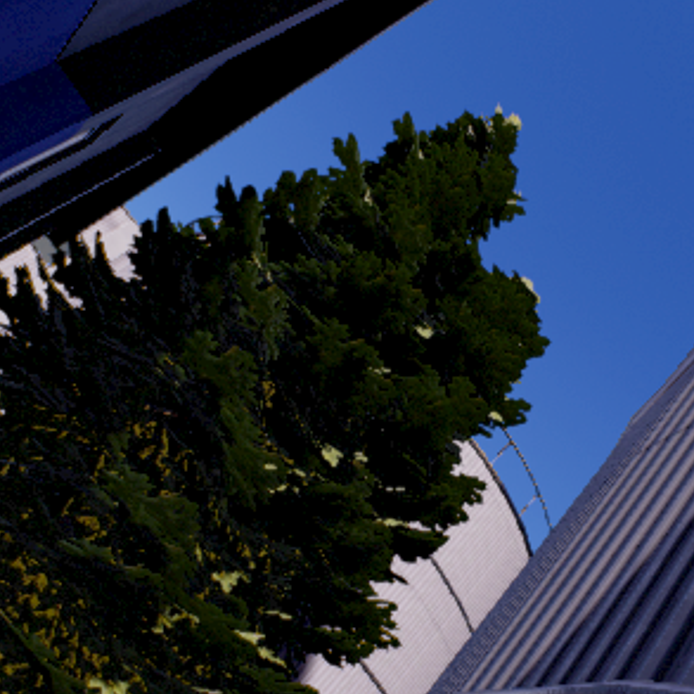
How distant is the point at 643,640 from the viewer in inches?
87.1

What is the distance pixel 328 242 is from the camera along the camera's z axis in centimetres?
1225

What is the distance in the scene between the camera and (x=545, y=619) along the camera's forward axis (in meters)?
3.14

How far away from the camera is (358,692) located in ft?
60.1

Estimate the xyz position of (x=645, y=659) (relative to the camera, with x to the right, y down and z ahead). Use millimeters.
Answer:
(901, 945, 2100)

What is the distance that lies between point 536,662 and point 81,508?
8264 millimetres

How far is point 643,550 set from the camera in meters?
2.82

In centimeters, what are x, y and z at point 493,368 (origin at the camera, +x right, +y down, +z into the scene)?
(331, 51, 1634)

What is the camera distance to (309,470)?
1168cm

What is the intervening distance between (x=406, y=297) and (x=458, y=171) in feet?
9.99

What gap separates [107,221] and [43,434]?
26.8 m

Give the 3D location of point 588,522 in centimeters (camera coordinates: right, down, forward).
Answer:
(129, 94, 380)

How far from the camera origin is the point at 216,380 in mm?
10039

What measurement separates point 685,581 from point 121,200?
2126 cm

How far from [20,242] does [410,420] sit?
1688cm

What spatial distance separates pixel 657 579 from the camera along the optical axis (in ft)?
8.17

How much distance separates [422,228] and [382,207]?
9.64 ft

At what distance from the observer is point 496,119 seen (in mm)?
14844
